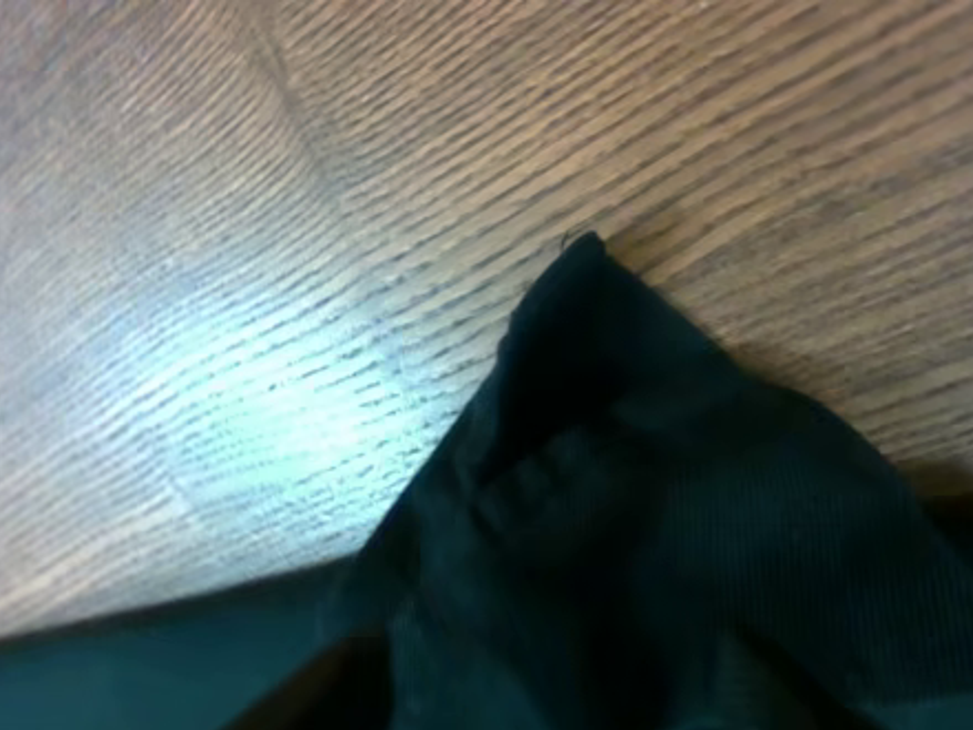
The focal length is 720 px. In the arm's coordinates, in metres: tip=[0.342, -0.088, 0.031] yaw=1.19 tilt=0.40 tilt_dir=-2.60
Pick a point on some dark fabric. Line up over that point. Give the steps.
Dark fabric: pixel (673, 596)
Where the gripper would land: (623, 550)
Offset right in the image ≈ 0.009 m
Offset up in the image ≈ -0.007 m
Image right, in the arm's axes = (cos(yaw), sin(yaw)) = (cos(1.19), sin(1.19)) = (0.372, 0.928)
Image up, in the arm's axes = (-sin(yaw), cos(yaw)) = (-0.928, 0.372)
Move = offset right × image right + offset up × image up = 0.009 × (0.372, 0.928) + (-0.007) × (-0.928, 0.372) = (0.010, 0.006) m
New position = tip + move = (0.342, -0.088) + (0.010, 0.006) = (0.352, -0.082) m
Length of the move = √(0.010² + 0.006²) = 0.012 m
Lined up already (within 0.02 m)? 0.012 < 0.02, so yes
